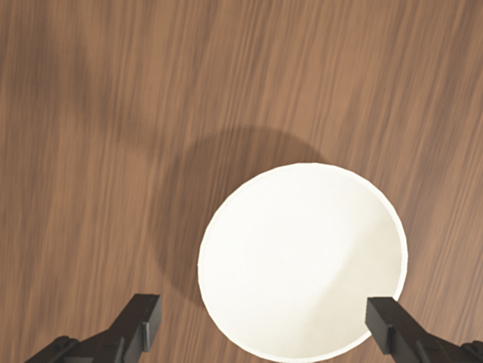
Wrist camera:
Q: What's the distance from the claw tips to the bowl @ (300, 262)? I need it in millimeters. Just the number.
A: 87
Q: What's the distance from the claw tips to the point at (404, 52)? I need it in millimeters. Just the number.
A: 170
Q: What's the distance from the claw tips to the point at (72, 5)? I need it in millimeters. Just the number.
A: 188
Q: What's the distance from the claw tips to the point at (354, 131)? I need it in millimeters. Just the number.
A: 126
